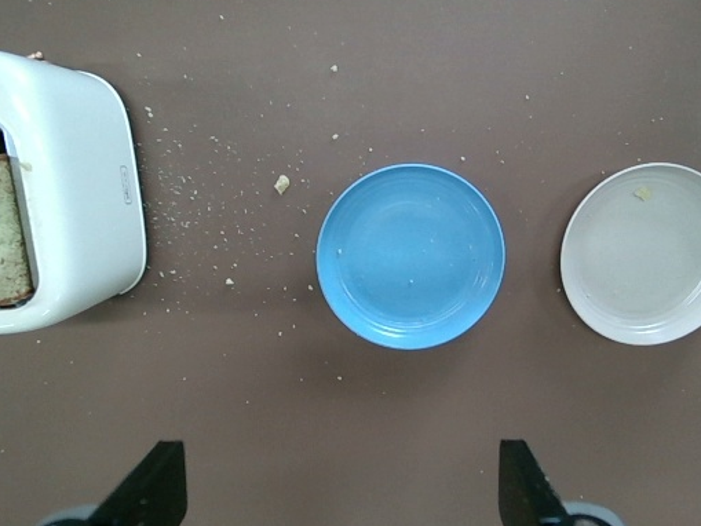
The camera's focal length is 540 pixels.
### Is the surface at (245,400) less than 920 millimetres away from where the picture was taken? Write 1 for yes and 0 for no.
1

### Does the camera see the surface at (11,503) at a greater distance than the surface at (105,47)? Write 1 for yes and 0 for no.
1

### Please estimate how far the surface at (11,503) lies from the surface at (105,47). A rough figure will do. Use a full sentence.
The Euclidean distance from the surface at (11,503) to the surface at (105,47) measures 535 millimetres.

